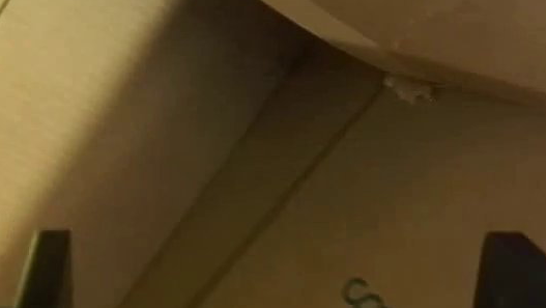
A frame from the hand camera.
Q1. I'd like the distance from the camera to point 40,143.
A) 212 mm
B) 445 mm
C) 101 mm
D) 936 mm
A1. B)

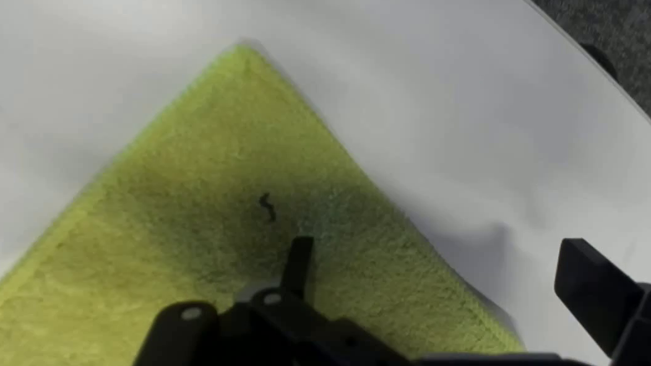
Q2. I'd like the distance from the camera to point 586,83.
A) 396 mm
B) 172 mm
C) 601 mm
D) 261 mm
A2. B)

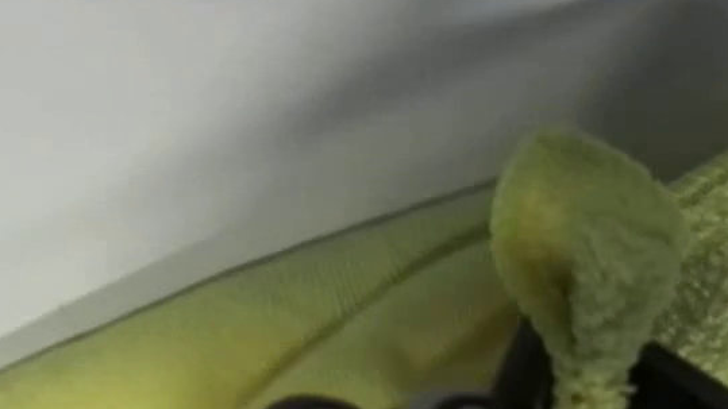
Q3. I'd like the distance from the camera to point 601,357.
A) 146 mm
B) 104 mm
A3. A)

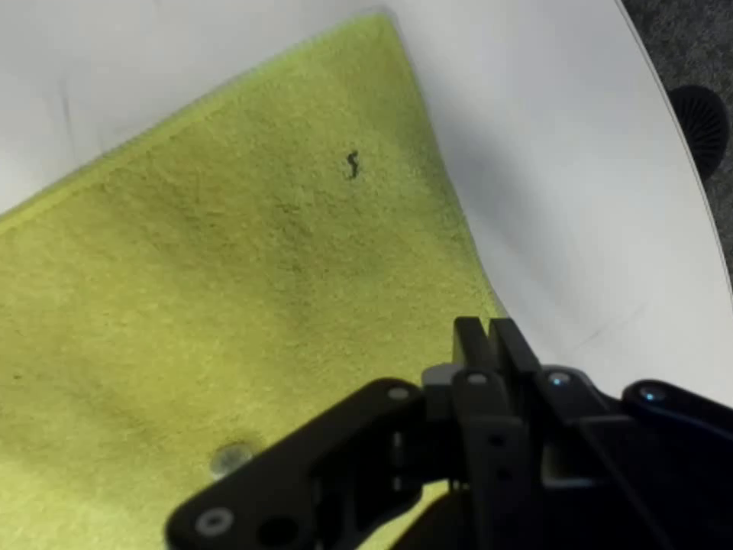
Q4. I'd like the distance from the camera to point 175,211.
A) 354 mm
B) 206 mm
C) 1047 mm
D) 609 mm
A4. B)

